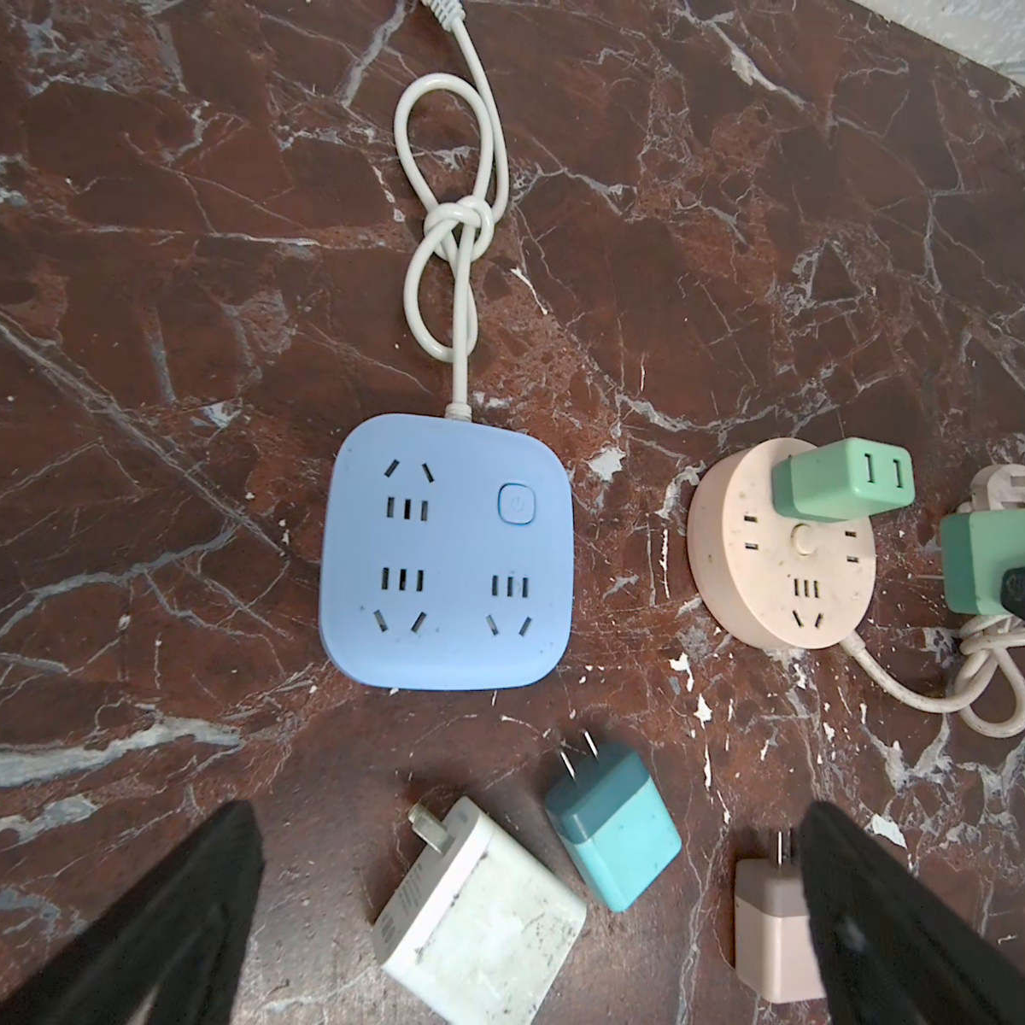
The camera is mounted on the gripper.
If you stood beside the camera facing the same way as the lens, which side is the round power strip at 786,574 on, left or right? right
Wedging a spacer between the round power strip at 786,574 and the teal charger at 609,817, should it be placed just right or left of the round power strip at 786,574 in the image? left
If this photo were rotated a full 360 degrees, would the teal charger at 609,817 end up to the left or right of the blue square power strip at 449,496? right
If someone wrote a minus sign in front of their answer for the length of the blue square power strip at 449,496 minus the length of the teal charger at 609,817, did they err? yes
